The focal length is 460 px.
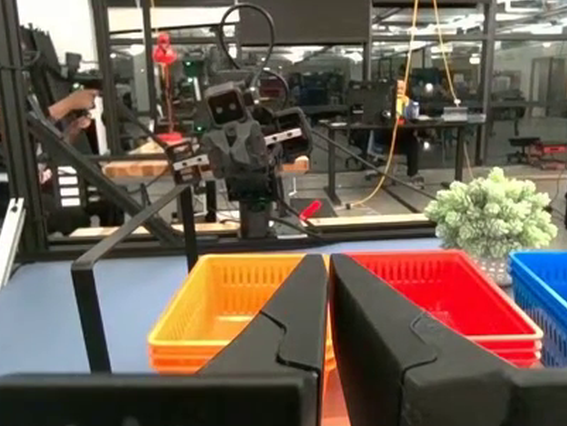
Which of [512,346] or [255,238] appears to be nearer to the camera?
[512,346]

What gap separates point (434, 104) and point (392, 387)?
4.499 m

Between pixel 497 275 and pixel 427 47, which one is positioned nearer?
pixel 497 275

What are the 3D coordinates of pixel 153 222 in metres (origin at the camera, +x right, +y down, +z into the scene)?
(-0.210, 0.016, 0.754)

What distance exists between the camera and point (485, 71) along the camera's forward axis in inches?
166.20

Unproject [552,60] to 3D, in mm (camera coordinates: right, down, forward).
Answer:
(2561, -1455, 4259)

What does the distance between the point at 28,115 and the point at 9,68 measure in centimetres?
7.4

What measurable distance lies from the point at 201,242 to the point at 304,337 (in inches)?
28.25

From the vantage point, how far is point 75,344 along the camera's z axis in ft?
1.632

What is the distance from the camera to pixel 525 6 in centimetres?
417.8

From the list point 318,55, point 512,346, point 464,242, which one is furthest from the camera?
point 318,55

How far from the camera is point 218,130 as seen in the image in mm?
578

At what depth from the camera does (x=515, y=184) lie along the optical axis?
1.923 ft

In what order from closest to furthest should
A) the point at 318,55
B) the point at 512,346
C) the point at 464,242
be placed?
1. the point at 512,346
2. the point at 464,242
3. the point at 318,55

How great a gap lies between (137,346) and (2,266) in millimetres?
314

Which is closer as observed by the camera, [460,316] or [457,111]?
[460,316]

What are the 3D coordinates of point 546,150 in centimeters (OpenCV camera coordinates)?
(259.6, -61.4, 444.0)

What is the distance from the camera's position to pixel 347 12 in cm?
386.2

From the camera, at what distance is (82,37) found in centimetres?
386.6

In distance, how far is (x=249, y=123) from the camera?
0.573 m

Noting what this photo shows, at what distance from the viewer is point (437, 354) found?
0.207ft

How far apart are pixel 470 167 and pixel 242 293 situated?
4.568 meters

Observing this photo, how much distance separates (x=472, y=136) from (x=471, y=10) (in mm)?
1169
